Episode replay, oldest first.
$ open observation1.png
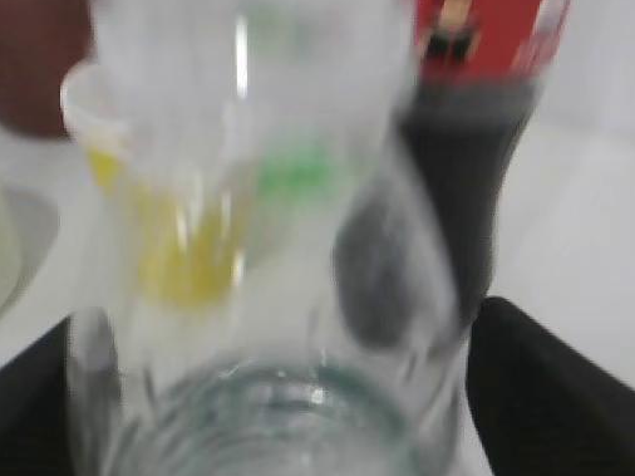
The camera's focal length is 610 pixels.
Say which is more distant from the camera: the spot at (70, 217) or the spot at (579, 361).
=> spot at (70, 217)
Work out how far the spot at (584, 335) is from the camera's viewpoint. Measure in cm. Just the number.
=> 28.9
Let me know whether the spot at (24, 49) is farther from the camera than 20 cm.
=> yes
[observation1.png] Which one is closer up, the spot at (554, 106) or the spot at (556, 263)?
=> spot at (556, 263)
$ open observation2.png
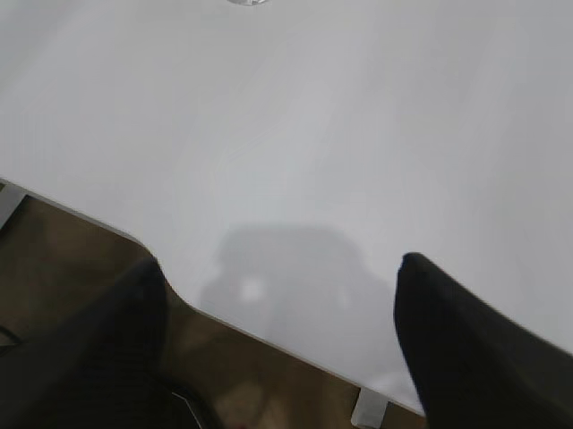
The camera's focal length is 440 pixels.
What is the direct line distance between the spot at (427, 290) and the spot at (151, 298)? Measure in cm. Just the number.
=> 6.4
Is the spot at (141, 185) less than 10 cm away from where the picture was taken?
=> no
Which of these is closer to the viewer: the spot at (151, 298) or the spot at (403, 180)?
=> spot at (151, 298)
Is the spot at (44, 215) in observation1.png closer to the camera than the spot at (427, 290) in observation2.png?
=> no
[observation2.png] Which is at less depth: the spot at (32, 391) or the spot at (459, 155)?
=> spot at (32, 391)
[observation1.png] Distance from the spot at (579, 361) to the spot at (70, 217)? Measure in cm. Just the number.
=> 32.7
